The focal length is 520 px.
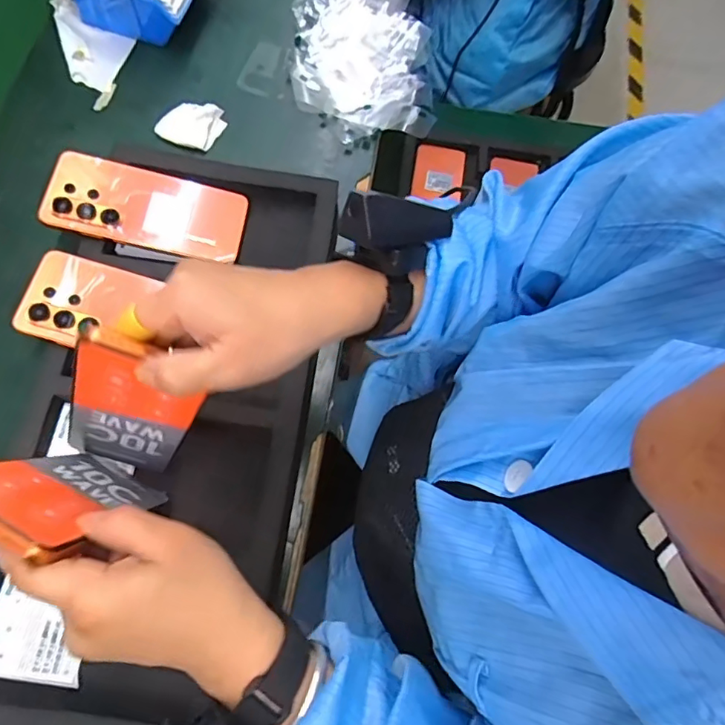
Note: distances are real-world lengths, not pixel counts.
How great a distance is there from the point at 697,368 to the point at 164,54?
606 mm

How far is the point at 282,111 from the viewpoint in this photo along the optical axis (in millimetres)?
559

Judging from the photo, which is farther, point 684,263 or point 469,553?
point 469,553

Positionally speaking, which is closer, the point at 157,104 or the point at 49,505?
the point at 49,505

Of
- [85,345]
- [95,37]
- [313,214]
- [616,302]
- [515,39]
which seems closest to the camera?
[616,302]

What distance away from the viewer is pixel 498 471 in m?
0.30

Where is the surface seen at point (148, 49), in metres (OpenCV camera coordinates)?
(-0.234, -0.342, 0.571)

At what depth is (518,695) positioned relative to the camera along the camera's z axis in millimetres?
252

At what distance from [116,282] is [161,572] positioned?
27.0 centimetres

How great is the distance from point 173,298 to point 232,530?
0.746 feet

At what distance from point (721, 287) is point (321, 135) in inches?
17.50

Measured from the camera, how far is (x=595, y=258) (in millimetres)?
281

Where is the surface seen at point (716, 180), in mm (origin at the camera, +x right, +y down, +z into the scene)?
(150, -77, 222)

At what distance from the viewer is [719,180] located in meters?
0.22

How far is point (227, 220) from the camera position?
1.618 ft

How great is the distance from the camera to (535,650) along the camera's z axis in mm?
254

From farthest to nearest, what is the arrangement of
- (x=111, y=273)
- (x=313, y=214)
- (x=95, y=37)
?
(x=95, y=37)
(x=313, y=214)
(x=111, y=273)

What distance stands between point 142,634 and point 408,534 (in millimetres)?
207

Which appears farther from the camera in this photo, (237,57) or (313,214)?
(237,57)

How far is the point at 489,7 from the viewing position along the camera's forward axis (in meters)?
0.84

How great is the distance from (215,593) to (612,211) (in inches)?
11.39

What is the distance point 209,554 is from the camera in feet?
0.96

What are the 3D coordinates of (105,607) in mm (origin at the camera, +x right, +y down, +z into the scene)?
(-124, 118, 251)
